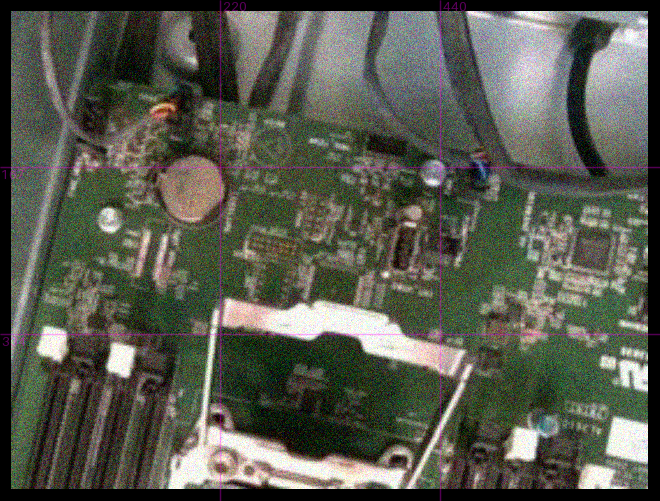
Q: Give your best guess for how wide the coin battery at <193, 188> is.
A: 0.022 m
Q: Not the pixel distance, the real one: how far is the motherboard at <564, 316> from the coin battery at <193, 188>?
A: 0.118 m
